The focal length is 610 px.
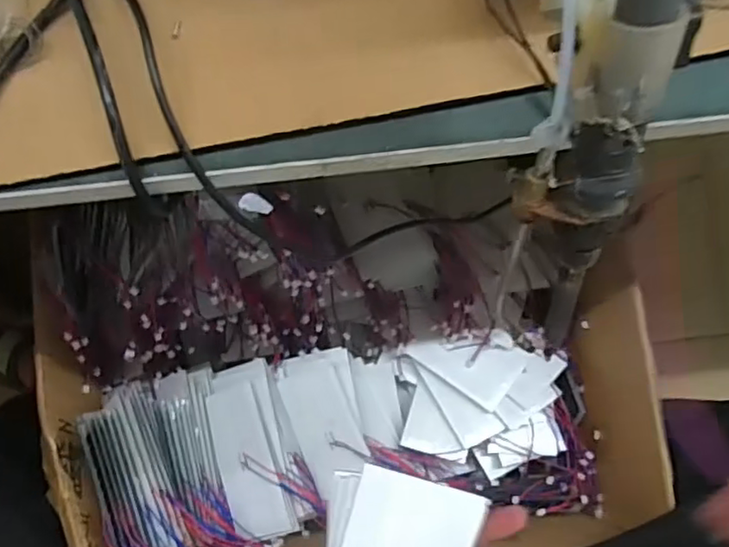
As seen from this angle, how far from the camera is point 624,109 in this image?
0.555 ft

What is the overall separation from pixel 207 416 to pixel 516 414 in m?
0.299

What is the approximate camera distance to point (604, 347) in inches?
23.14

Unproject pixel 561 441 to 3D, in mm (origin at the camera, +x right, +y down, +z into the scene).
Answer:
(189, 169, 610)

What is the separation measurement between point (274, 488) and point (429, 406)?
181 mm

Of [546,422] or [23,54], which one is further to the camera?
[546,422]

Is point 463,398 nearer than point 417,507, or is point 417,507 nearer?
point 417,507

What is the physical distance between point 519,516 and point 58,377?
38.9 cm

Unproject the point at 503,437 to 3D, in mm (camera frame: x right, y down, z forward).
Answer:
(134, 167, 609)

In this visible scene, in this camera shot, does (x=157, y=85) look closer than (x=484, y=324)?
Yes

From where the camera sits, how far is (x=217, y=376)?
59.3cm

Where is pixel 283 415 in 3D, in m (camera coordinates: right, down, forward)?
(-0.081, 0.140, 0.575)

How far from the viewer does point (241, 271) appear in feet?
1.747

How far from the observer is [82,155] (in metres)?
0.265

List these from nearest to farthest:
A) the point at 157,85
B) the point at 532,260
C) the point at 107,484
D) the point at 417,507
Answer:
1. the point at 157,85
2. the point at 417,507
3. the point at 107,484
4. the point at 532,260

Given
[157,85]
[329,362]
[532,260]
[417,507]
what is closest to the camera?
[157,85]

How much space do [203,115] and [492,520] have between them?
27.7 cm

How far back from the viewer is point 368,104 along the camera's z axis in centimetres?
28.8

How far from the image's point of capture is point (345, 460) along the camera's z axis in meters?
0.557

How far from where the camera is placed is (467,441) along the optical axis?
59.7 cm

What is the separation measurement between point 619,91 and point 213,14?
195 mm

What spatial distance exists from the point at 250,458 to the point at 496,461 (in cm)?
24.5

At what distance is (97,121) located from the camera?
0.267 metres
